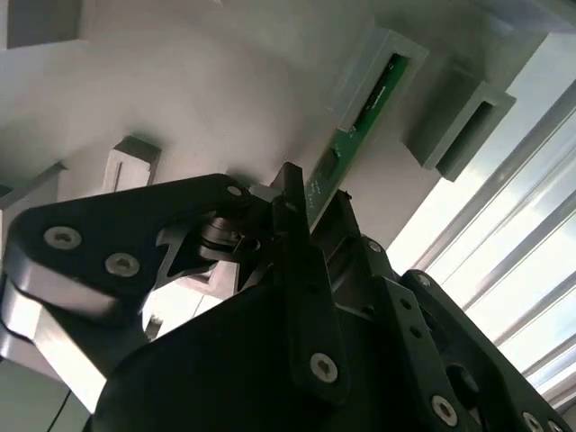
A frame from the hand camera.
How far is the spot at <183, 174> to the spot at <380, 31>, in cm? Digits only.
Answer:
10.0
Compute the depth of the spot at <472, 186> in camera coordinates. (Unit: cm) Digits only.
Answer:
17.0
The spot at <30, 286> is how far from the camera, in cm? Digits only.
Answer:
6.7
